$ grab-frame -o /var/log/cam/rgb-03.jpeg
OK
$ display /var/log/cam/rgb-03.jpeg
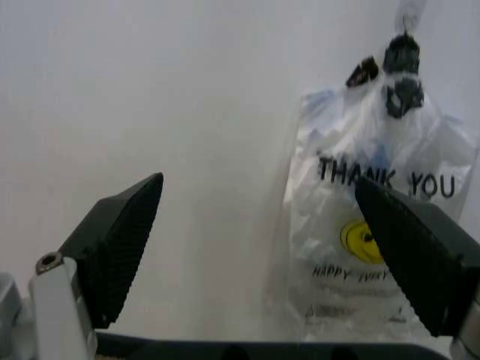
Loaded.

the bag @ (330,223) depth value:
429 millimetres
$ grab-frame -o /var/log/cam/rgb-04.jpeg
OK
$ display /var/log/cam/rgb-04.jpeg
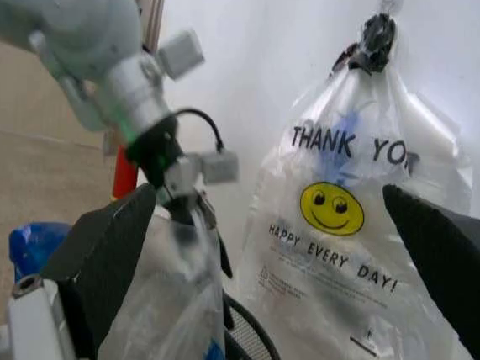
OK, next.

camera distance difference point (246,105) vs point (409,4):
232 millimetres
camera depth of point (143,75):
295 millimetres
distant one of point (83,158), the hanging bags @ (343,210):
Point (83,158)
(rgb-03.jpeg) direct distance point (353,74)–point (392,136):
101 millimetres
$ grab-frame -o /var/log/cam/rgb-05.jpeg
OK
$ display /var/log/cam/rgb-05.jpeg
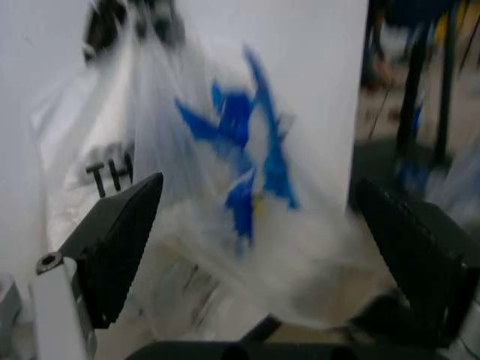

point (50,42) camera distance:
259 millimetres
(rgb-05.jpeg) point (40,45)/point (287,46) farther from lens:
Point (287,46)
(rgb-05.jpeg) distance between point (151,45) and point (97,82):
69 millimetres
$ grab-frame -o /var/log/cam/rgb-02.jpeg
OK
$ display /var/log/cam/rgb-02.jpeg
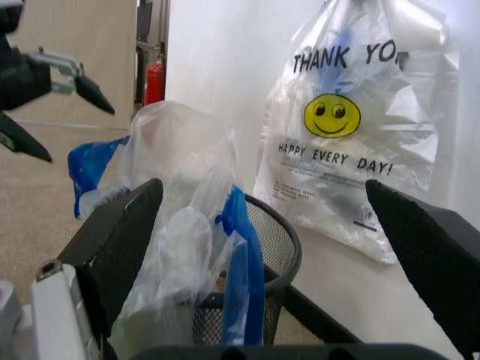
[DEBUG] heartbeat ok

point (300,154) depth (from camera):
482 millimetres
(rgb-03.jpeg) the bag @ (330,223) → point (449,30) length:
310 millimetres
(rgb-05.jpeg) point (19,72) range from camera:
251 millimetres
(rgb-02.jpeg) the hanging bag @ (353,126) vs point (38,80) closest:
Point (38,80)
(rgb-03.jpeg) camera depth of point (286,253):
452 millimetres
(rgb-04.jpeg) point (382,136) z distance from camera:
405 millimetres
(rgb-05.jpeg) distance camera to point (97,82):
276 millimetres
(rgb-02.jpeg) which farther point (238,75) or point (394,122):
Point (238,75)
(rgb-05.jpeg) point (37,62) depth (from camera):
256 millimetres
